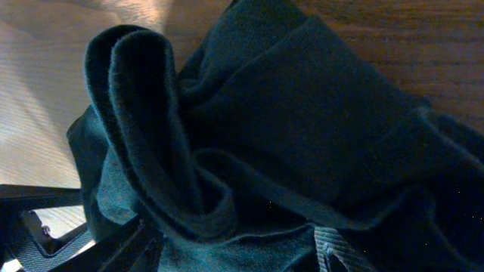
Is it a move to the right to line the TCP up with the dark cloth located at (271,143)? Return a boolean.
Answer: True
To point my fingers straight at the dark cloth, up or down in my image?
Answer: Up.
